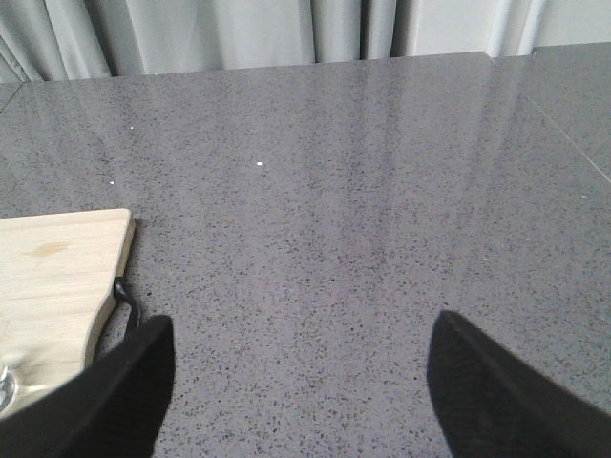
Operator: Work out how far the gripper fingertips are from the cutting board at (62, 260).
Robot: approx. 13.0 inches
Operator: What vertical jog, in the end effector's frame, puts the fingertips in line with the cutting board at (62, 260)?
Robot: down 3.7 inches
